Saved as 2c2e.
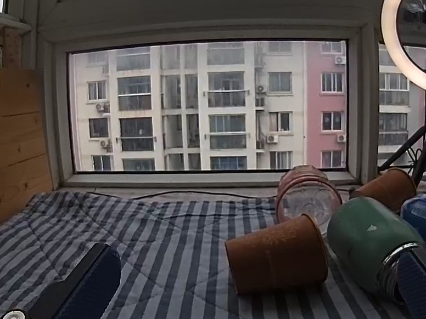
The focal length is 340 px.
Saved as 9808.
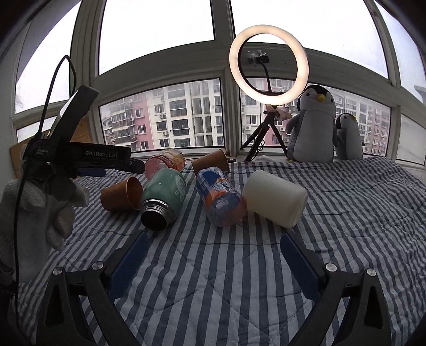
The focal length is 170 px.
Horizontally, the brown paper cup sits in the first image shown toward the right.
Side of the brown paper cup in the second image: left.
